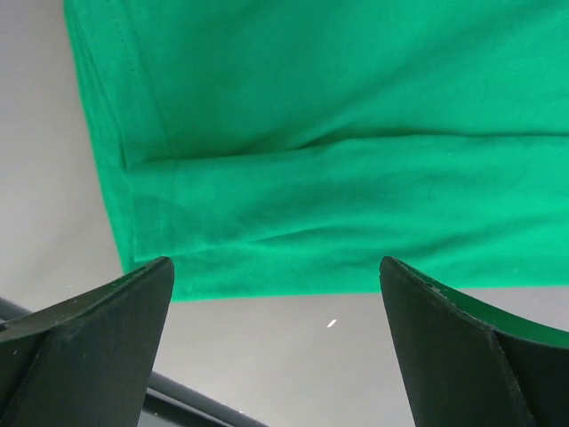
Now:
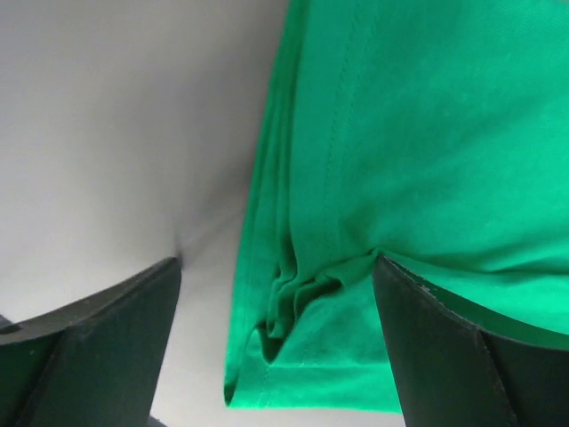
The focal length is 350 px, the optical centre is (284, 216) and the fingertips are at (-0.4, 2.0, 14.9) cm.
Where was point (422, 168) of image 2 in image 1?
[211, 59]
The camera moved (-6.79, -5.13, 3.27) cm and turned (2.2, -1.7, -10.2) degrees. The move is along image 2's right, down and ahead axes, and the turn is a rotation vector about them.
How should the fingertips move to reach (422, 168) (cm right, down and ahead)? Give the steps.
Same point in image 1: (211, 59)
Lens distortion: small
With the camera's turn undone = (211, 59) rotated by (-2.2, 1.7, 10.2) degrees = (250, 66)
Disparity in x = 250 - 422 = -172 px
Pixels from centre = 250 - 284 = -34 px
Depth = (focal length · move right - pixels from centre · move ahead) / disparity = (350 · (-6.79) - (-34) · 3.27) / (-172) = (-2376.5 - (-111.18)) / (-172) = -2265.32 / (-172) = 13.2 cm
Right of the camera = (x - centre x) · depth / focal length = (422 - 284) · 13.2 / 350 = 5.2 cm
Down from the camera = (y - centre y) · depth / focal length = (168 - 216) · 13.2 / 350 = -1.8 cm
Offset = (right, down, depth) - fingertips = (5.2, -1.8, 13.2) - (-0.4, 2.0, 14.9) = (5.6, -3.8, -1.7) cm
Between the fingers? no
